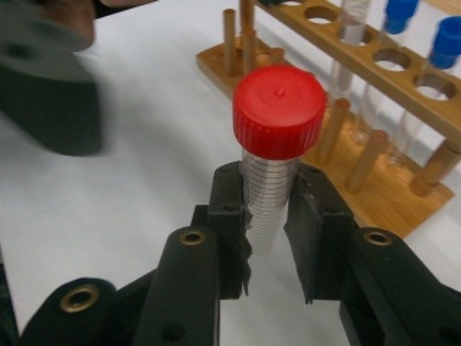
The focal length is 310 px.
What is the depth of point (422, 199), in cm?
21.3
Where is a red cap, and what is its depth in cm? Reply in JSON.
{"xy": [280, 94], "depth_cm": 5.6}
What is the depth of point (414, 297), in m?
0.052
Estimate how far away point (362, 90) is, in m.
0.295
